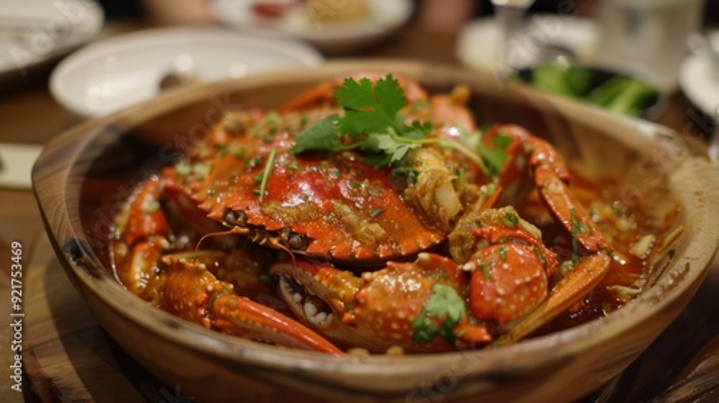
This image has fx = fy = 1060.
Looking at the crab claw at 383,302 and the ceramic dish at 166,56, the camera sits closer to the crab claw.
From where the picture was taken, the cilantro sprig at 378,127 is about 50.5 cm away.
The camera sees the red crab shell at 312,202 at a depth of 49.7 cm.
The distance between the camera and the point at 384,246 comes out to 48.2 cm.
